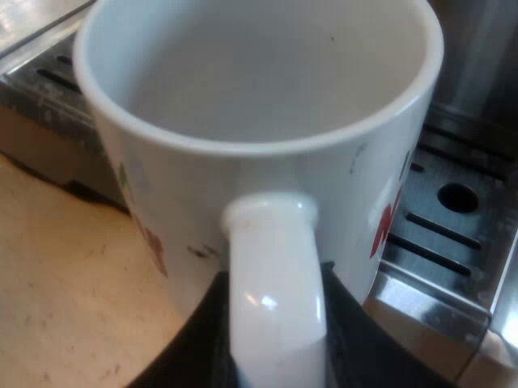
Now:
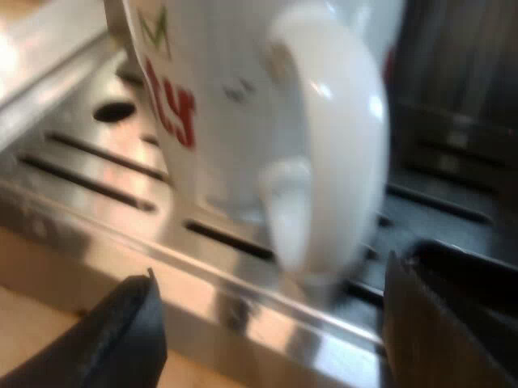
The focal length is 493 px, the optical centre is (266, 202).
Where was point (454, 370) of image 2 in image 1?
on the gripper
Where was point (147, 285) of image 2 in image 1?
on the gripper
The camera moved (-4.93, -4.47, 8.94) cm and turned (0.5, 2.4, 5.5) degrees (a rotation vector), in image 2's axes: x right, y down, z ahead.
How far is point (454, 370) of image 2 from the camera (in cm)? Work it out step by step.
Match in image 1: it moves with the camera, so can't triangulate
Depth ≈ 8.7 cm
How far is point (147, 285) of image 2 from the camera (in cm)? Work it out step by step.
Match in image 1: it moves with the camera, so can't triangulate
Depth ≈ 11.0 cm
